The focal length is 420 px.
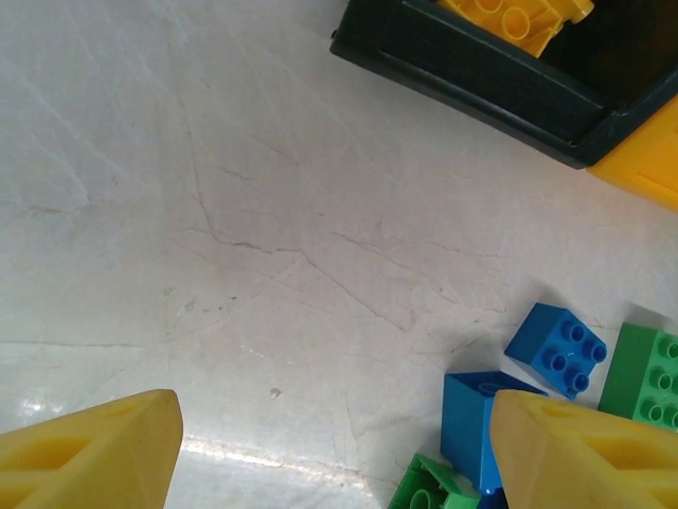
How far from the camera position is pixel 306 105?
0.174 meters

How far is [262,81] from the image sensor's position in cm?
16.8

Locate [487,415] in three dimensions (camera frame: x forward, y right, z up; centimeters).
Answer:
(16.7, 6.3, -6.4)

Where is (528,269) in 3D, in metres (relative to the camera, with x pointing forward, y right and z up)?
(0.206, 0.097, -0.007)

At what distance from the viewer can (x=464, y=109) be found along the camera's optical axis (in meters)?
0.163

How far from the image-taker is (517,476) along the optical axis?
81 millimetres

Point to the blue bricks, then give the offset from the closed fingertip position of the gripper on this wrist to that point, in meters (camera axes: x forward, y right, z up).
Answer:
(557,348), offset (0.096, 0.102, -0.007)

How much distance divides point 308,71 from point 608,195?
16.8cm

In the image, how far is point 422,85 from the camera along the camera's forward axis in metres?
0.155

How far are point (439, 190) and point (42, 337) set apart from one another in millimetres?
171

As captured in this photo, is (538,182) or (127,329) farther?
(538,182)

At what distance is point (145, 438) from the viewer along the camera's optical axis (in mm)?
77

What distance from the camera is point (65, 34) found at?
5.88 inches

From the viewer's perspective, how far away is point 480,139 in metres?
0.196

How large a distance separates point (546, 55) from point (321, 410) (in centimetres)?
19.8

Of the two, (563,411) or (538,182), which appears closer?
(563,411)

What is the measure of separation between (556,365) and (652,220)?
0.108 m
